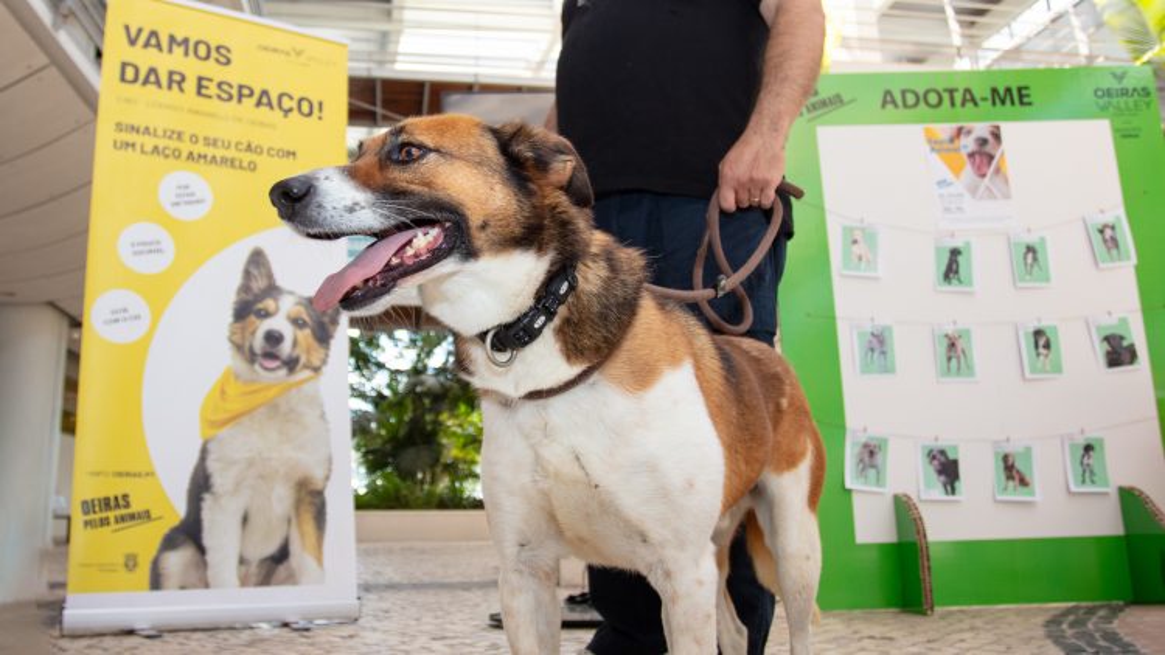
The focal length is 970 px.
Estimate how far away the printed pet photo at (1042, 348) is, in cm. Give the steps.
Opposite edges: (1037, 323), (1043, 378)
True span ≈ 26.3 cm
Span in the image = sqrt((1043 - 1037)^2 + (378 - 323)^2) = 55 px
Distance = focal length * true span / span in the image = 970 * 26.3 / 55 = 463.8 cm
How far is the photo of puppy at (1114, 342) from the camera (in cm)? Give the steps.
Opposite edges: (1107, 316), (1122, 369)
True span ≈ 26.0 cm
Span in the image = sqrt((1122 - 1107)^2 + (369 - 316)^2) = 55 px
Distance = focal length * true span / span in the image = 970 * 26.0 / 55 = 458.5 cm
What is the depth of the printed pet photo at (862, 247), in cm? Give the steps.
Opposite edges: (859, 224), (859, 276)
True span ≈ 25.0 cm
Span in the image = 276 - 224 = 52 px
Distance = focal length * true span / span in the image = 970 * 25.0 / 52 = 466.3 cm
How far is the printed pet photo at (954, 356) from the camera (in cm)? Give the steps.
Opposite edges: (954, 327), (954, 379)
True span ≈ 24.7 cm
Span in the image = 379 - 327 = 52 px
Distance = focal length * true span / span in the image = 970 * 24.7 / 52 = 460.8 cm
